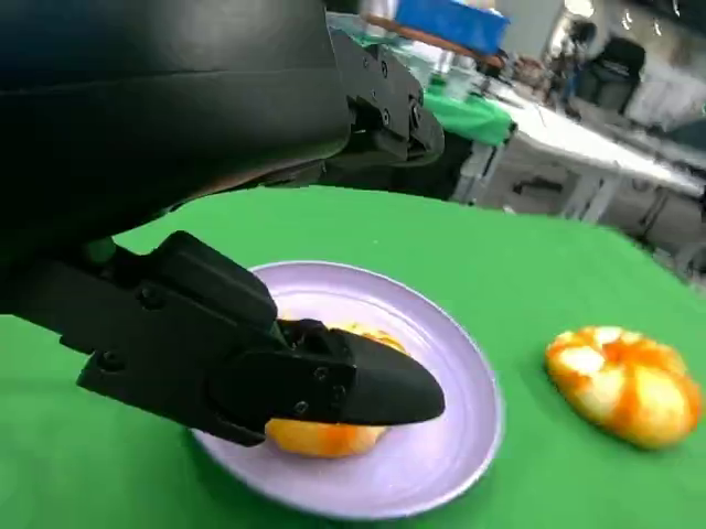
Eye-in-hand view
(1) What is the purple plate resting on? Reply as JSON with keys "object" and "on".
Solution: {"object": "purple plate", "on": "green surface"}
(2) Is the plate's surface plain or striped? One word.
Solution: Plain
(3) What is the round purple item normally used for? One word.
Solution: Serving
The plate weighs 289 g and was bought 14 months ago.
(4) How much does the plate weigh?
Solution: The plate weighs 289 g.
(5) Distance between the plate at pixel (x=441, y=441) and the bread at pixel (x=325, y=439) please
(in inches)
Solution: 3.0
